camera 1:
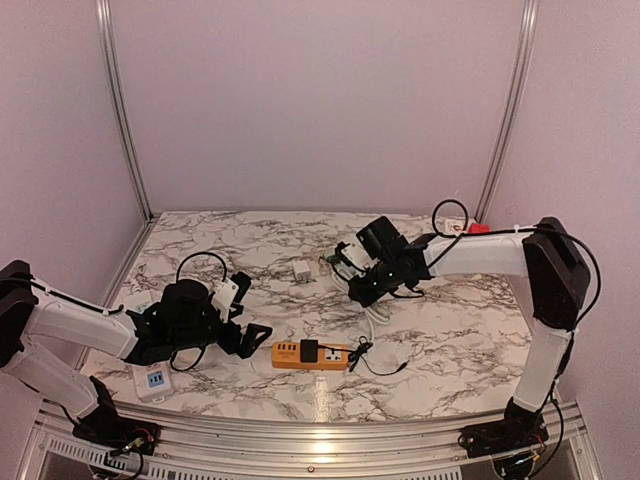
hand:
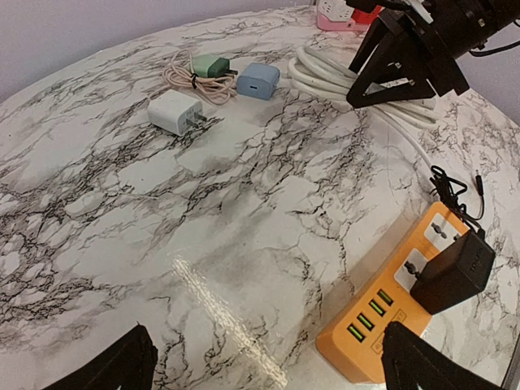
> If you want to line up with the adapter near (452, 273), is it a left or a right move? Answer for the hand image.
right
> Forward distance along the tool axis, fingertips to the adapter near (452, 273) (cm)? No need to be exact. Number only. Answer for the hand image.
3
